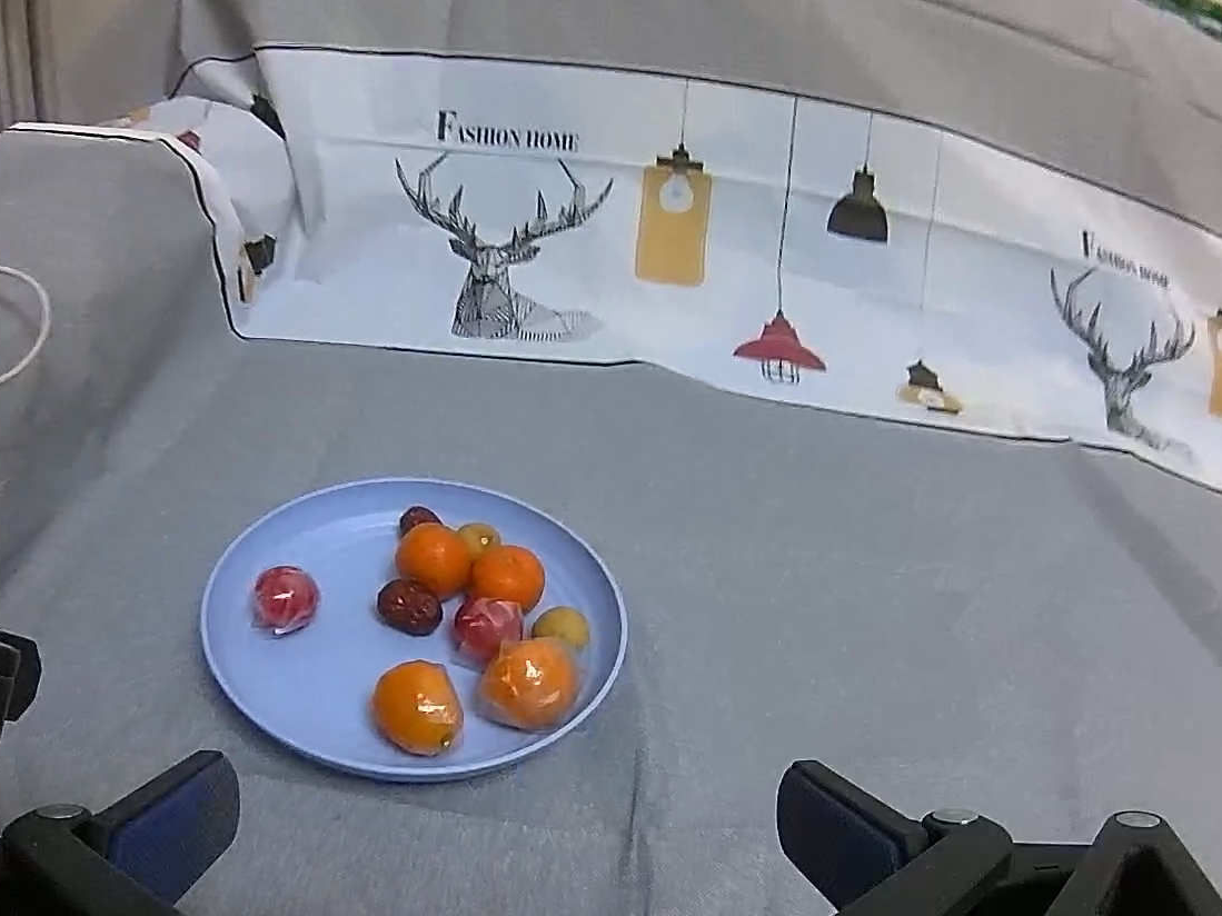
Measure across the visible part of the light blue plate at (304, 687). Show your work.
True span ≈ 19.8 cm
Edge pixels: (200, 630), (627, 630)
Span in pixels = 627 − 200 = 427 px
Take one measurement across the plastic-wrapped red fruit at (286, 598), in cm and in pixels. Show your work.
True span ≈ 3.2 cm
Edge pixels: (286, 566), (286, 634)
Span in pixels = 634 − 566 = 68 px
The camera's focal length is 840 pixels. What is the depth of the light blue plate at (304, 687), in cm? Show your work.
Depth = focal length × true span / span in pixels = 840 × 19.8 / 427 = 39.0 cm
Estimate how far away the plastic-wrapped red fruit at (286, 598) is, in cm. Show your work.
Depth = focal length × true span / span in pixels = 840 × 3.2 / 68 = 39.5 cm
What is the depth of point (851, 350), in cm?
66.0
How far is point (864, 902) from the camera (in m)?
0.07
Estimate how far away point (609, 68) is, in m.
0.64
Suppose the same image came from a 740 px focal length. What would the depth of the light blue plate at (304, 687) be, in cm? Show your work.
Depth = focal length × true span / span in pixels = 740 × 19.8 / 427 = 34.3 cm
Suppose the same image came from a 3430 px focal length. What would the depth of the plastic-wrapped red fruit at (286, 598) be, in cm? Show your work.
Depth = focal length × true span / span in pixels = 3430 × 3.2 / 68 = 161.4 cm
